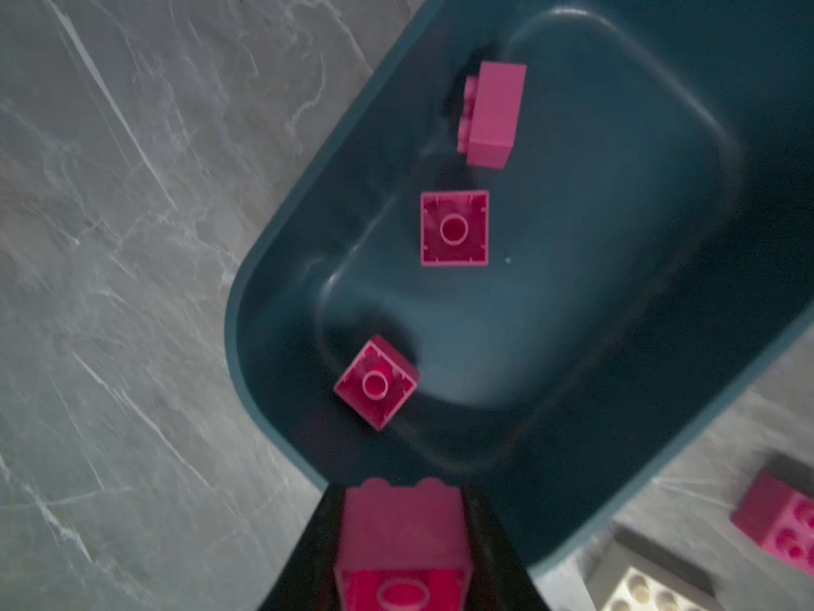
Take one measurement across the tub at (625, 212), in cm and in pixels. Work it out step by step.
Actual span ≈ 16.7 cm
Edge pixels: (404, 30), (750, 383)
Span in the image = √((750 - 404)² + (383 - 30)²) = 494 px
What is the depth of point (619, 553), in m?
0.19
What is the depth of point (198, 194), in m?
0.20
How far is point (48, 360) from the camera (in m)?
0.22
